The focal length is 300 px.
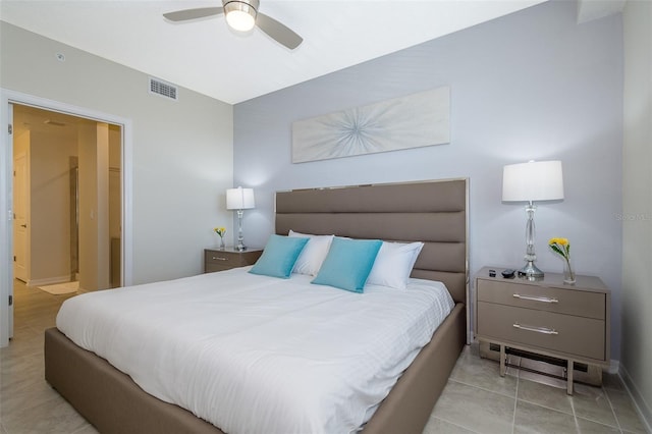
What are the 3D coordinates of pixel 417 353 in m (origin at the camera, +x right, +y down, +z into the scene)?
(0.49, 0.74, 1.62)

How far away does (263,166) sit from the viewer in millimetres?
4102

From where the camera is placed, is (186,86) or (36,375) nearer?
(36,375)

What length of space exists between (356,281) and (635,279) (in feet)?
5.62

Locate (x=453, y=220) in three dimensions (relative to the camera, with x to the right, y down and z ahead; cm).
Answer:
(110, 3, 258)

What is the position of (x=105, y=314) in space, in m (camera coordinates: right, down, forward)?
(-1.22, 0.54, 1.65)

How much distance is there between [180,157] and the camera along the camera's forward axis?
3869 millimetres

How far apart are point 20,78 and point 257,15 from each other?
2.36 metres

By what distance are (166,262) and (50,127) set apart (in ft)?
11.5

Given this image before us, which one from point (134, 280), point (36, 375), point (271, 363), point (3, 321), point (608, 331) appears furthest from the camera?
point (134, 280)

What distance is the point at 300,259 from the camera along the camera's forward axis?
282 centimetres

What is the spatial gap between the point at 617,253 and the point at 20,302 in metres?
6.32

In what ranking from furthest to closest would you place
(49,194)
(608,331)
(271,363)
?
(49,194) → (608,331) → (271,363)

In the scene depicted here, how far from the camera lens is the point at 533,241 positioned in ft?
7.31

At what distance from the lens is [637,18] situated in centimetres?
182

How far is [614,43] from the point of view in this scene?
2.10m

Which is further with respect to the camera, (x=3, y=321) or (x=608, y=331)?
(x=3, y=321)

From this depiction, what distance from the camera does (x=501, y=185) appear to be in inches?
97.9

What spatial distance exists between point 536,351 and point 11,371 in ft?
12.0

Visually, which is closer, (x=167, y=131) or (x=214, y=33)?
(x=214, y=33)

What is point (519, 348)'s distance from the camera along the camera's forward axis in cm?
204

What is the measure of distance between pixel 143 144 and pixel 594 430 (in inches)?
177

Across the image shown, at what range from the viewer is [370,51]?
298 centimetres
